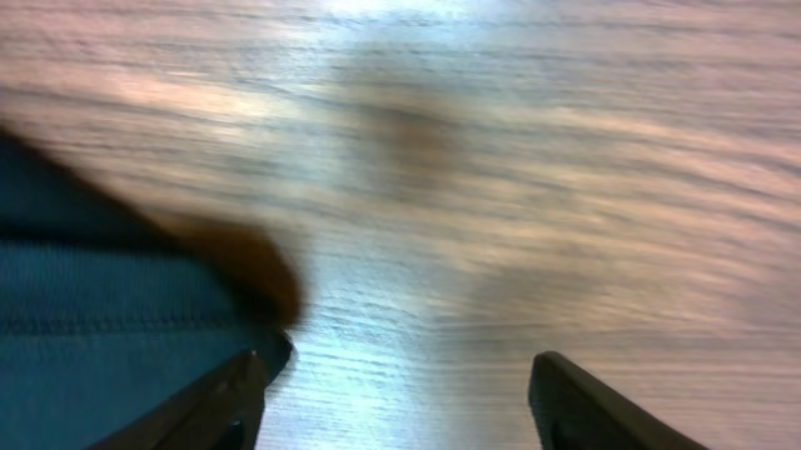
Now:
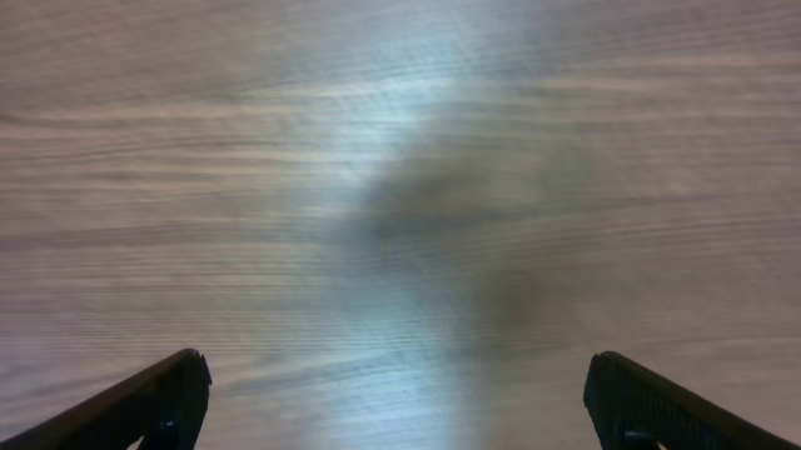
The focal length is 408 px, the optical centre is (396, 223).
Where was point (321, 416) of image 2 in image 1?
out of view
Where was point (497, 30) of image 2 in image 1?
[775, 55]
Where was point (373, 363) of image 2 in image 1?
out of view
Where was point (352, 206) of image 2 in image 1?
[449, 303]
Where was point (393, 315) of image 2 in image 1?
out of view
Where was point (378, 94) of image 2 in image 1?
[539, 129]
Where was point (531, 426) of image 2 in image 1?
out of view
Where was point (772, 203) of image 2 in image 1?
out of view
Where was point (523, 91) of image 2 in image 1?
[780, 167]
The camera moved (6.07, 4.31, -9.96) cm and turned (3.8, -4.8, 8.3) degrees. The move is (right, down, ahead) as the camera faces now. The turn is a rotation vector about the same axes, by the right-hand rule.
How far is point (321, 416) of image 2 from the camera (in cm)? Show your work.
Same point in image 1: out of view, so can't triangulate
Depth by eye ≈ 27.1 cm
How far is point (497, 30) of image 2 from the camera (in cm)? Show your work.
Same point in image 1: (775, 55)
Lens distortion: small
Without the rotation = (775, 55) rotated by (-3.8, 4.8, -8.3) degrees = (802, 16)
Shift in x = 802 − 497 = 305 px
Pixels from centre = 802 − 396 = 406 px
Depth = (focal length × move right − pixels from centre × move ahead) / shift = (408 × 6.07 − 406 × (-9.96)) / 305 = (2476.56 − (-4043.76)) / 305 = 6520.32 / 305 = 21.4 cm
